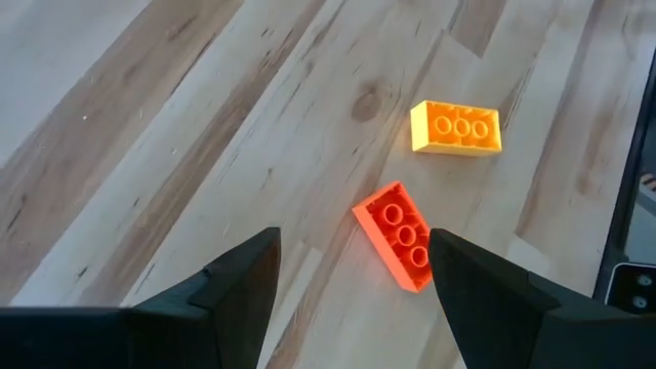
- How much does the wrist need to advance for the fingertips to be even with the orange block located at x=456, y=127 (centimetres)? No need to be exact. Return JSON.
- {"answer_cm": 15}
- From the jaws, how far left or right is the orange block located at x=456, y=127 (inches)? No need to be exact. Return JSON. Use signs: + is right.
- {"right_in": 3}
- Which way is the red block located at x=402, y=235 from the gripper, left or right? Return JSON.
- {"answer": "right"}
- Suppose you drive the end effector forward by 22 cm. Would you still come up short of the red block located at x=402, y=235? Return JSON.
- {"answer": false}
